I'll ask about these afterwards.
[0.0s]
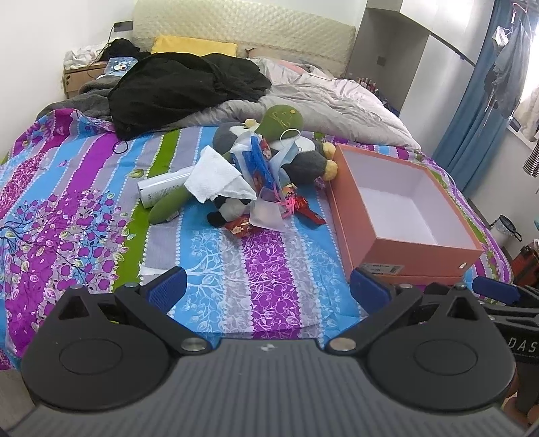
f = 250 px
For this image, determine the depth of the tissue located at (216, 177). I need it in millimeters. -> 451 millimetres or so.
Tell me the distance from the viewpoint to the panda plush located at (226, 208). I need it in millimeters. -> The depth is 482 millimetres.
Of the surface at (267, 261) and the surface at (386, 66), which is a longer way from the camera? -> Probably the surface at (386, 66).
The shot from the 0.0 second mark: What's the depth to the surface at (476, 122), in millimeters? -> Somewhere near 1691 millimetres.
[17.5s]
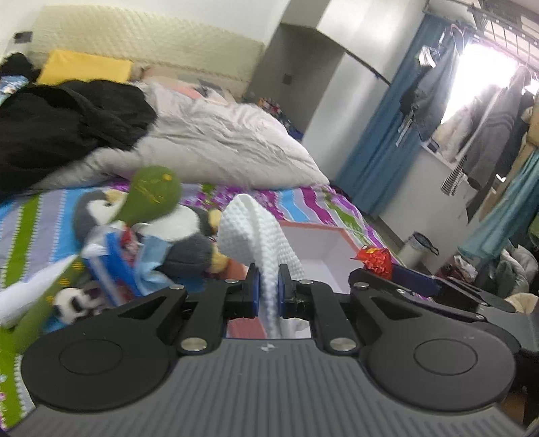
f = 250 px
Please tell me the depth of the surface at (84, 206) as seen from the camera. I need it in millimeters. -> Looks like 378 millimetres.
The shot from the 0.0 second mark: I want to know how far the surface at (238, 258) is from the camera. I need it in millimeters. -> The surface at (238, 258) sits about 441 millimetres away.
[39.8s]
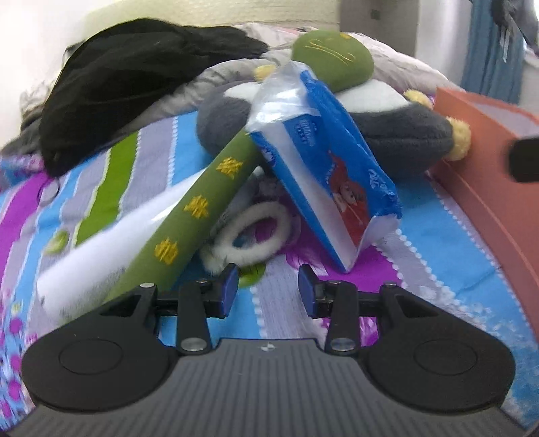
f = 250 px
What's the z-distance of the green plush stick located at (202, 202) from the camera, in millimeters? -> 167 millimetres or so.
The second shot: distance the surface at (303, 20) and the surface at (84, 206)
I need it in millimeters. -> That's roughly 1868 millimetres.
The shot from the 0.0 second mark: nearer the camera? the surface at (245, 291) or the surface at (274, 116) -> The surface at (245, 291) is nearer the lens.
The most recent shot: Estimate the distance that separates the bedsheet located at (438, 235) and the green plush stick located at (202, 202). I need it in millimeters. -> It comes to 228 millimetres.
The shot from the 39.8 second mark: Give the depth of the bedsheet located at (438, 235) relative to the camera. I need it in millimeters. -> The depth is 217 millimetres.
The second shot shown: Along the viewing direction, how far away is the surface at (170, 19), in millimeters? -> About 1272 millimetres.
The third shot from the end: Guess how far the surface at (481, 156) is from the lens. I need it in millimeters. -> Looks like 1720 millimetres.
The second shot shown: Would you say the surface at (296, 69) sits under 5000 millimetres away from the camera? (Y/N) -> Y.
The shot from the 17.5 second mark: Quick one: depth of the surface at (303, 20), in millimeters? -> It's 1449 millimetres away.
